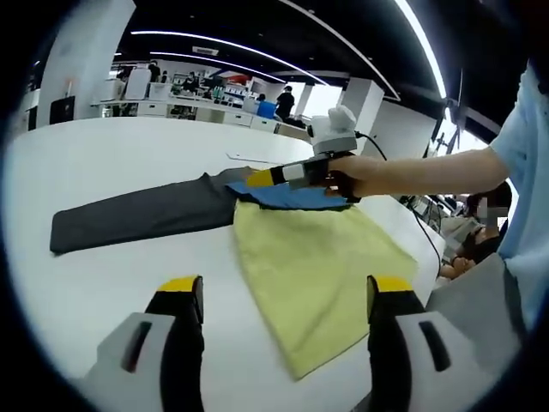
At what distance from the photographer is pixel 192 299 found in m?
0.075

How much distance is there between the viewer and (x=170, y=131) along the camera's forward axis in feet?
1.895

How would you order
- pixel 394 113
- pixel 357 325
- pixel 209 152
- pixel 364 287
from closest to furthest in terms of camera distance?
pixel 357 325 → pixel 364 287 → pixel 209 152 → pixel 394 113

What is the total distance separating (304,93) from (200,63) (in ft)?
12.943

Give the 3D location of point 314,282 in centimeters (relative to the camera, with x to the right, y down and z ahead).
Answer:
(4.0, 10.3, 21.1)

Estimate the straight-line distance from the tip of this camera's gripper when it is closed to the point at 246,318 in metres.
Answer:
0.073

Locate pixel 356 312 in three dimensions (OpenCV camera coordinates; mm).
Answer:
(93, 139, 183)

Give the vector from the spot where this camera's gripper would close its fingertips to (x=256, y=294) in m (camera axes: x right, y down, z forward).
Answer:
(-0.026, 0.049, 0.049)

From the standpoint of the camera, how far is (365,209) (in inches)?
19.78

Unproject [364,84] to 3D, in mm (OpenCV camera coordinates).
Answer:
(2047, -2945, 3513)

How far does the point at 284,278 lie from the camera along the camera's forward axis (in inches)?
8.01

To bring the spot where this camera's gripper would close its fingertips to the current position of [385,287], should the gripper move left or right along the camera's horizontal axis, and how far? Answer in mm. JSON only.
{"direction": "right", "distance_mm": 65}

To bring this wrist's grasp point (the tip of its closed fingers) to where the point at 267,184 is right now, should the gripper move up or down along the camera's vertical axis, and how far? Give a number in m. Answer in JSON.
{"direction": "up", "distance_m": 0.078}

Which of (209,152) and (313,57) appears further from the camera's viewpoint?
(313,57)

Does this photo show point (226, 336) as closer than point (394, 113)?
Yes

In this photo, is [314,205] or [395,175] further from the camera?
[314,205]

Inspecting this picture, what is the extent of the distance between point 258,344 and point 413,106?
18.416 ft

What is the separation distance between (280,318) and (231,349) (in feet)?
0.199

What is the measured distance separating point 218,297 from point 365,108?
15.712ft

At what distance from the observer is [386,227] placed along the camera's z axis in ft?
1.446

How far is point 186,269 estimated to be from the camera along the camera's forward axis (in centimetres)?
16.8

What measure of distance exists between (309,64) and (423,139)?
3.850 metres

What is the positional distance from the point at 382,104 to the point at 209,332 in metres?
5.951

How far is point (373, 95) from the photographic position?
3585 millimetres

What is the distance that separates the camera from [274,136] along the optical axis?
3.469 feet

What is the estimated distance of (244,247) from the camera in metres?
0.222

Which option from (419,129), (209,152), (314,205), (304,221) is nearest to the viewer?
(304,221)
